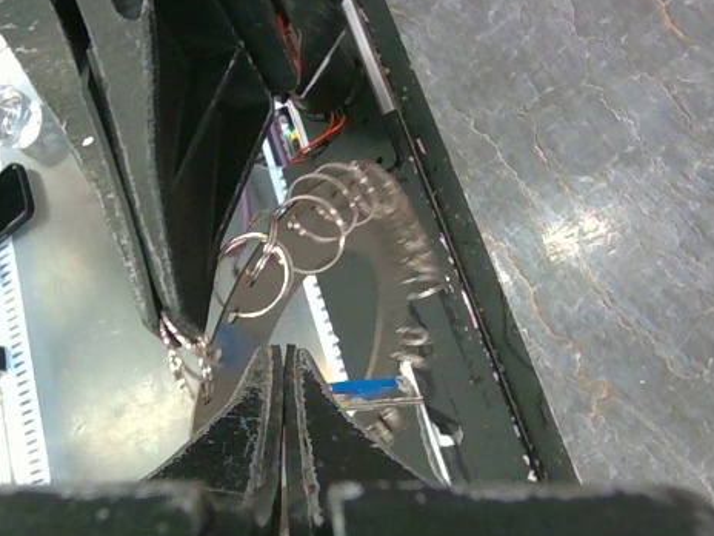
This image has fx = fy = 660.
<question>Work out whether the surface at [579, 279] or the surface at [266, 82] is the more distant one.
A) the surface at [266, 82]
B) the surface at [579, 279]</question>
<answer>B</answer>
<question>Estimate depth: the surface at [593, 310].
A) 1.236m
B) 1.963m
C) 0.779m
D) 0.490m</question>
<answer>D</answer>
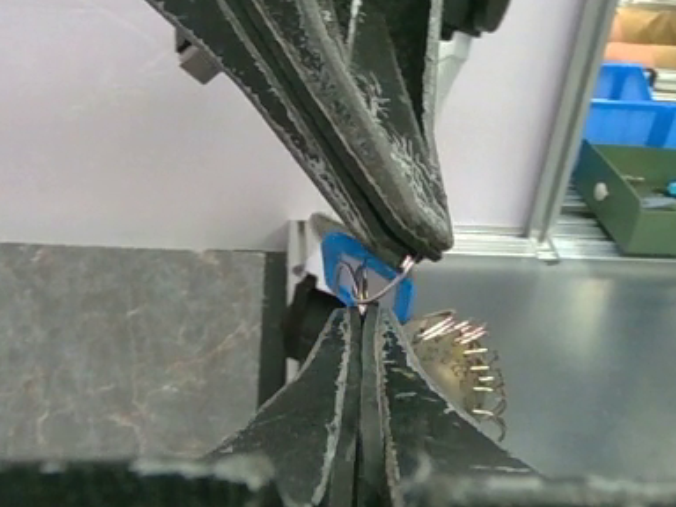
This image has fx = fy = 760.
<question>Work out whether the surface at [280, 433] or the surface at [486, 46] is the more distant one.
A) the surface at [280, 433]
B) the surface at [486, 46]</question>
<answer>B</answer>
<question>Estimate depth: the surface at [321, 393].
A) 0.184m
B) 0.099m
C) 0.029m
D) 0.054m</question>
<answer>B</answer>
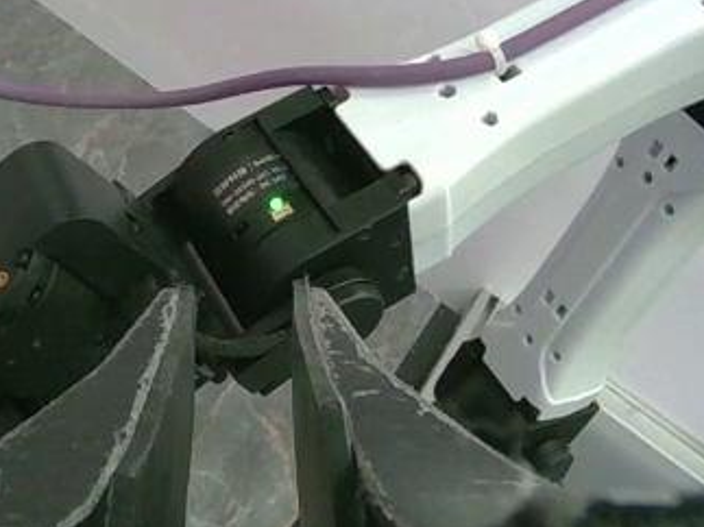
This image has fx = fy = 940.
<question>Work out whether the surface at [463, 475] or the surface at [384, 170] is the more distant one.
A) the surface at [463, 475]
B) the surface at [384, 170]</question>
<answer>B</answer>
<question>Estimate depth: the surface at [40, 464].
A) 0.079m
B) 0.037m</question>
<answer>A</answer>
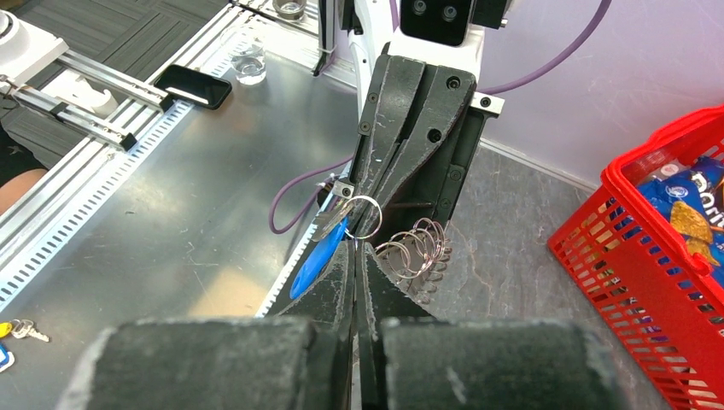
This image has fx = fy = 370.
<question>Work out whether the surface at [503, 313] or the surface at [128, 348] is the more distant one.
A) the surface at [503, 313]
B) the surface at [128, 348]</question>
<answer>A</answer>
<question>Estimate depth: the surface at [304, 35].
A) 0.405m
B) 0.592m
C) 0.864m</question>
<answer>C</answer>
